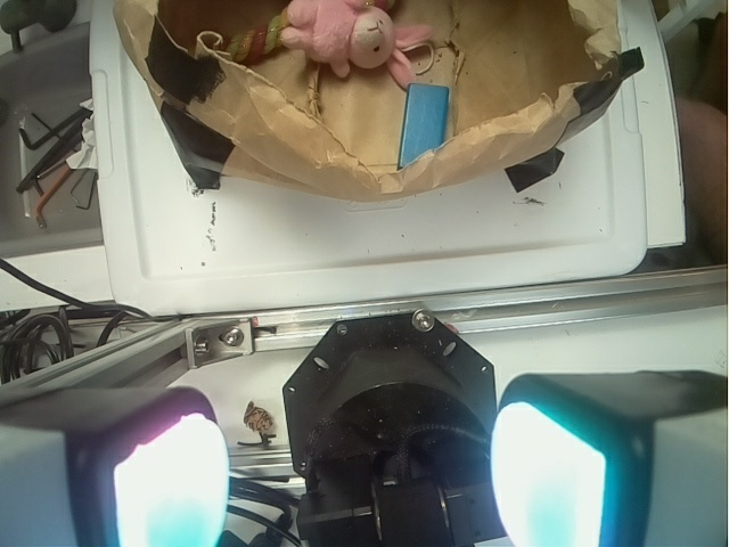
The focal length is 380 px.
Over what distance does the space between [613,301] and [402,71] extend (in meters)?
0.233

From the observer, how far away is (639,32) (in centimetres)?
26.9

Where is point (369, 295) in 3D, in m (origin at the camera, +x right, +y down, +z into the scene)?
(0.018, 0.013, 0.279)

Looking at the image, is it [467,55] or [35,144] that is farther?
[35,144]

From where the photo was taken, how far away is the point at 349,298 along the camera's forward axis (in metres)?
0.281

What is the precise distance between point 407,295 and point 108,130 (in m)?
0.268

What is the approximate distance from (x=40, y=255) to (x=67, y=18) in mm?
221

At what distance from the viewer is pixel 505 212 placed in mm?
274

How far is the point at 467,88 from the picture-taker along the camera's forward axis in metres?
0.274

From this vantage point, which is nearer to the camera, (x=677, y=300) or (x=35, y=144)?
(x=677, y=300)

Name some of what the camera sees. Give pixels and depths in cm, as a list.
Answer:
- metal rail (547, 301): 27.5 cm

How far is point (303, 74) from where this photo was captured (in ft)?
0.899

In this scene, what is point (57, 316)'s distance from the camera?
306 mm

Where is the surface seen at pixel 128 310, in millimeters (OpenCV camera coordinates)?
(-175, 26, 295)

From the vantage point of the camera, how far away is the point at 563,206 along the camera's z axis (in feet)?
0.892

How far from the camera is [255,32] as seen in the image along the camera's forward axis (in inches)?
10.28

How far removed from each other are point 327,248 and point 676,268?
27.1 cm
